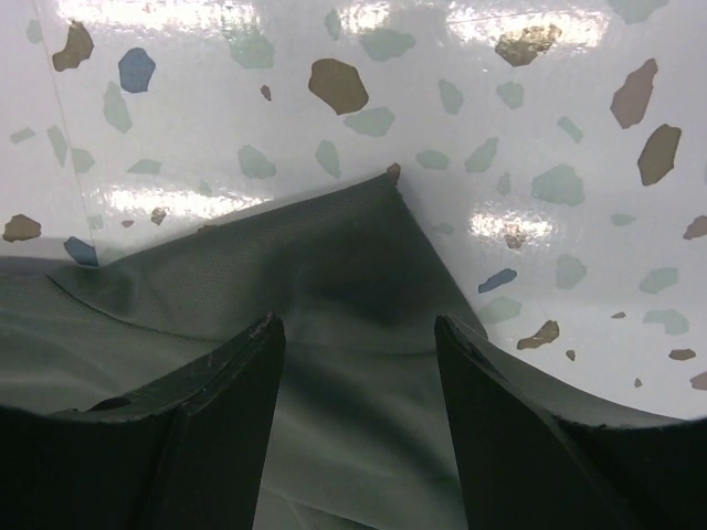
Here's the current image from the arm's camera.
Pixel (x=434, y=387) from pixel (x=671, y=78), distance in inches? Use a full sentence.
The Euclidean distance from pixel (x=434, y=387) to pixel (x=671, y=78) measures 5.5 in.

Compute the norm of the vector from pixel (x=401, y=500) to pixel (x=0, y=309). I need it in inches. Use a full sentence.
The vector from pixel (x=401, y=500) to pixel (x=0, y=309) has a length of 7.6 in.

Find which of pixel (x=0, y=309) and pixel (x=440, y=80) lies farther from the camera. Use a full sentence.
Comparing how far pixel (x=0, y=309) and pixel (x=440, y=80) are from the camera, the farther is pixel (x=0, y=309).

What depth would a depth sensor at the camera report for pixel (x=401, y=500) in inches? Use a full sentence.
Pixel (x=401, y=500) is at a depth of 8.0 in.

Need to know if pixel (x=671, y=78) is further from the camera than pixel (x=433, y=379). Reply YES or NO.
NO

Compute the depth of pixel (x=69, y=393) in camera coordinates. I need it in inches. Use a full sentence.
In this image, the depth of pixel (x=69, y=393) is roughly 7.6 in.

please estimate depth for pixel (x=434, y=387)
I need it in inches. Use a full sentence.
The photo places pixel (x=434, y=387) at a depth of 7.5 in.

